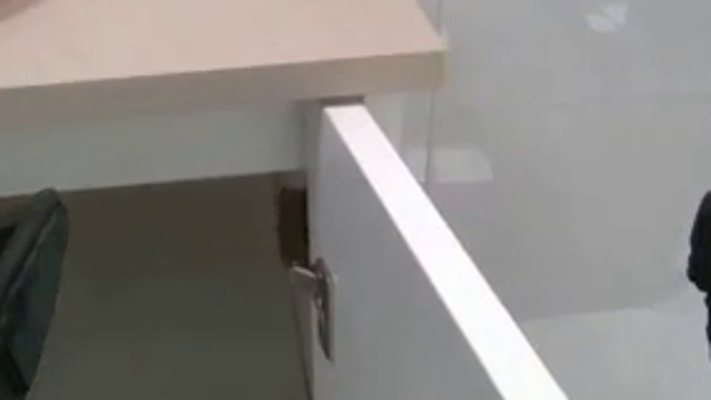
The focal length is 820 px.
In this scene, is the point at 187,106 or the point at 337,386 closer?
the point at 187,106

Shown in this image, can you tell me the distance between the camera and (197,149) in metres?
0.352

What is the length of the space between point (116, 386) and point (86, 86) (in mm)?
379

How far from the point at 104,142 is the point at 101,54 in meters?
0.037

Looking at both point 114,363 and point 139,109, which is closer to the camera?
point 139,109

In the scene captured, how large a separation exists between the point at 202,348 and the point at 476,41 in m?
0.542

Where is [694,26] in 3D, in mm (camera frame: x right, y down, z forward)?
(417, -213, 1038)

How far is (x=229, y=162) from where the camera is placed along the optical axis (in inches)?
14.24

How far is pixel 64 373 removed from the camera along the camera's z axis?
636 mm

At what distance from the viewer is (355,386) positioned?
375 mm

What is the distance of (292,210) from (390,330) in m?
0.133

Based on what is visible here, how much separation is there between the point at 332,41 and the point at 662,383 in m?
0.926

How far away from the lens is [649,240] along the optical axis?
1.257 meters

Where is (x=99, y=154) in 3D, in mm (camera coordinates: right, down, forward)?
(-109, -19, 343)

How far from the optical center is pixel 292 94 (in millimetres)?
319

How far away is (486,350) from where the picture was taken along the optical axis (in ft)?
0.762

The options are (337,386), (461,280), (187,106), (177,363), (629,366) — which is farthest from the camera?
(629,366)

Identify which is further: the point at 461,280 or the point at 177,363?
the point at 177,363

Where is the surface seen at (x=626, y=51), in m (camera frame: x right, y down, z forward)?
(0.337, -0.184, 1.047)

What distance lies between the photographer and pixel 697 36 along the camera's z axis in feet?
3.433

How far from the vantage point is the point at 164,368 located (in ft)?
2.091

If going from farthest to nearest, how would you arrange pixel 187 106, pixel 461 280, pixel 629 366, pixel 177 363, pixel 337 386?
pixel 629 366, pixel 177 363, pixel 337 386, pixel 187 106, pixel 461 280

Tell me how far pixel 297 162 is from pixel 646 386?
34.21 inches
